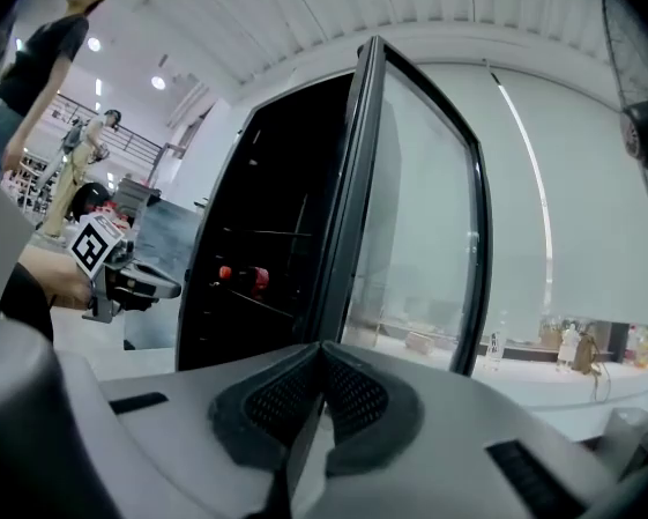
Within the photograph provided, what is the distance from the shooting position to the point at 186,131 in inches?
158.79

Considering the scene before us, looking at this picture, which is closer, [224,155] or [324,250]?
[324,250]

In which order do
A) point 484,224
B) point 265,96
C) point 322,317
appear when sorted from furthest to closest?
point 265,96 > point 484,224 > point 322,317

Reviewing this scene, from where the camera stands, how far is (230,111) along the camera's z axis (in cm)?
163.6

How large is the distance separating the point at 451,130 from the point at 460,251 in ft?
0.89

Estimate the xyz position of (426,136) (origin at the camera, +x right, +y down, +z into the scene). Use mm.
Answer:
(184, -218, 245)

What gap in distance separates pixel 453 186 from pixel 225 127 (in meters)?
2.27

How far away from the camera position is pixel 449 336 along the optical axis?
0.910 ft

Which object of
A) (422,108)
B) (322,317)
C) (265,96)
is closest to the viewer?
(322,317)

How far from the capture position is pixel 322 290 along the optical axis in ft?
0.47

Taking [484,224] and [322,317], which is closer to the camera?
[322,317]

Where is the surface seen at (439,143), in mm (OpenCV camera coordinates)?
(224, -223, 262)

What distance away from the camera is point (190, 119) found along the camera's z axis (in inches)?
146.83

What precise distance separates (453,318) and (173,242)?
1100 mm

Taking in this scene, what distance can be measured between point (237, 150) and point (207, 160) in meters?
1.73

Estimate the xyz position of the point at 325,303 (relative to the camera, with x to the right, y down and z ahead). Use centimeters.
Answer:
(0.1, 3.6, 14.2)

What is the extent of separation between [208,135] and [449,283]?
2836mm

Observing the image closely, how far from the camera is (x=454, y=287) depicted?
288 millimetres

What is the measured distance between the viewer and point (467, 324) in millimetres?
270

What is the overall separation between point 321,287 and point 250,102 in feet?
7.59

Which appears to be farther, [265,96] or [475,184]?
[265,96]

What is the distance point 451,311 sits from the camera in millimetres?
285

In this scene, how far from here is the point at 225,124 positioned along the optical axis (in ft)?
5.12
